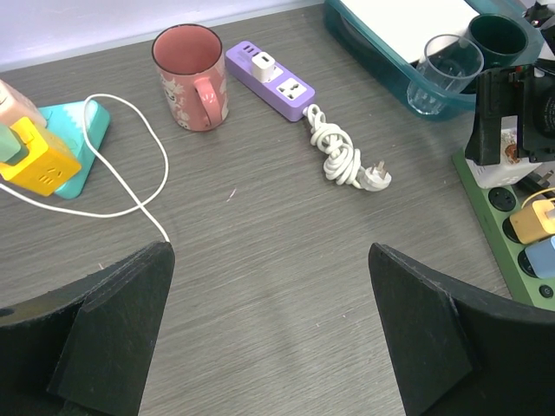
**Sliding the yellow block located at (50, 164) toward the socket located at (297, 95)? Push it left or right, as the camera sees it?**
right

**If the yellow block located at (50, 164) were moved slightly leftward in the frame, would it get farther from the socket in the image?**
yes

